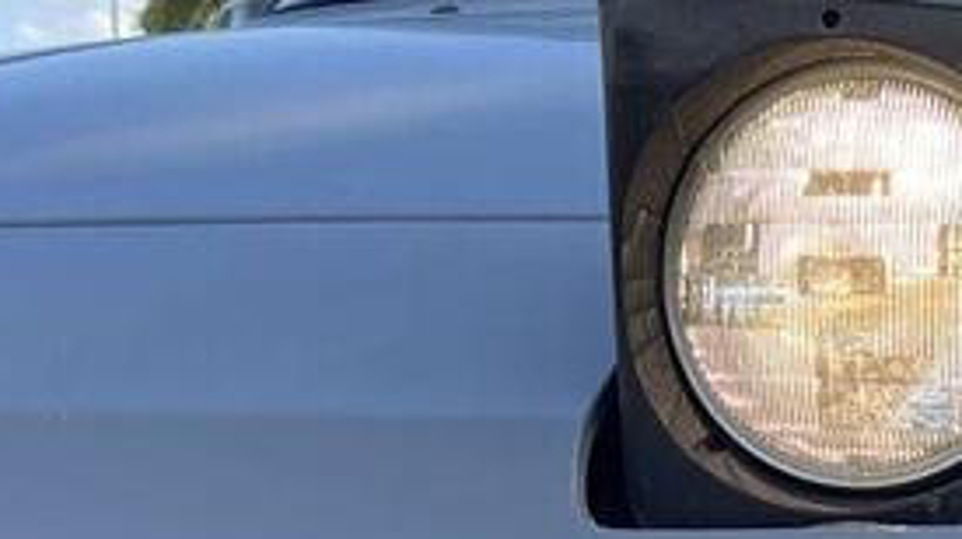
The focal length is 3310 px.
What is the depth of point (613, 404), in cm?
152.4
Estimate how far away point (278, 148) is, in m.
1.769
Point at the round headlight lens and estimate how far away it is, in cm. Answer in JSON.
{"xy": [865, 274], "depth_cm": 147.3}
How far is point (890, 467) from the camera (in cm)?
147.1
